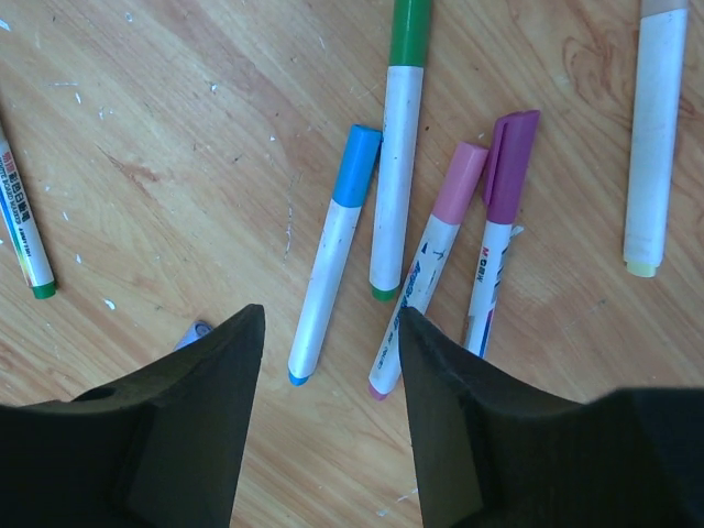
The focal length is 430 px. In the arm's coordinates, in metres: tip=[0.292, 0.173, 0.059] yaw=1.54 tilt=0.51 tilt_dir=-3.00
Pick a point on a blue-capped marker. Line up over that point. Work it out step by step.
Blue-capped marker: pixel (365, 140)
Where the gripper would land: (342, 275)
Offset right in the image ≈ 0.009 m
Offset up in the image ≈ 0.056 m
Image right, in the arm's axes = (cos(yaw), sin(yaw)) = (cos(1.54), sin(1.54)) = (0.031, 1.000)
Image up, in the arm's axes = (-sin(yaw), cos(yaw)) = (-1.000, 0.031)
Move = offset right × image right + offset up × image up = 0.009 × (0.031, 1.000) + 0.056 × (-1.000, 0.031) = (-0.056, 0.011) m
Goal = tip + move = (0.292, 0.173) + (-0.056, 0.011) = (0.236, 0.184) m
Length of the move = √((-0.056)² + 0.011²) = 0.057 m
Lined up to begin with (within 0.02 m)? 0.057 ≥ 0.02, so no
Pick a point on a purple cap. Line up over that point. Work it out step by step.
Purple cap: pixel (514, 131)
Where the gripper would land: (342, 275)
Offset right in the image ≈ 0.062 m
Offset up in the image ≈ 0.061 m
Image right, in the arm's axes = (cos(yaw), sin(yaw)) = (cos(1.54), sin(1.54)) = (0.031, 1.000)
Image up, in the arm's axes = (-sin(yaw), cos(yaw)) = (-1.000, 0.031)
Move = offset right × image right + offset up × image up = 0.062 × (0.031, 1.000) + 0.061 × (-1.000, 0.031) = (-0.059, 0.064) m
Goal = tip + move = (0.292, 0.173) + (-0.059, 0.064) = (0.233, 0.237) m
Length of the move = √((-0.059)² + 0.064²) = 0.087 m
Lined up to begin with (within 0.02 m)? 0.087 ≥ 0.02, so no
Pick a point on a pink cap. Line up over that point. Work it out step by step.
Pink cap: pixel (470, 156)
Where the gripper would land: (342, 275)
Offset right in the image ≈ 0.047 m
Offset up in the image ≈ 0.051 m
Image right, in the arm's axes = (cos(yaw), sin(yaw)) = (cos(1.54), sin(1.54)) = (0.031, 1.000)
Image up, in the arm's axes = (-sin(yaw), cos(yaw)) = (-1.000, 0.031)
Move = offset right × image right + offset up × image up = 0.047 × (0.031, 1.000) + 0.051 × (-1.000, 0.031) = (-0.050, 0.049) m
Goal = tip + move = (0.292, 0.173) + (-0.050, 0.049) = (0.242, 0.222) m
Length of the move = √((-0.050)² + 0.049²) = 0.070 m
Lined up to begin with (within 0.02 m)? 0.070 ≥ 0.02, so no
